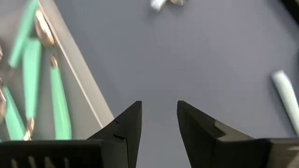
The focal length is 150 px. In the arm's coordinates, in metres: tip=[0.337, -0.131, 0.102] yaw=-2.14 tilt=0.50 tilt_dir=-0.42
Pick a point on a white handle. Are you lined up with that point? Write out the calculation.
White handle: pixel (285, 88)
Spot straight below the gripper: (162, 107)
Gap right in the picture ≈ 0.161 m
Gap up in the picture ≈ 0.023 m
Picture right, in the arm's axes = (cos(yaw), sin(yaw)) = (cos(-2.14), sin(-2.14)) = (-0.539, -0.842)
Picture up, in the arm's axes = (-sin(yaw), cos(yaw)) = (0.842, -0.539)
Move = gap right · picture right + gap up · picture up = 0.161 · (-0.539, -0.842) + 0.023 · (0.842, -0.539) = (-0.067, -0.148) m
Goal = tip + move = (0.337, -0.131) + (-0.067, -0.148) = (0.270, -0.279) m
Length of the move = √((-0.067)² + (-0.148)²) = 0.162 m
Lined up (within 0.02 m)? 0.162 ≥ 0.02, so no
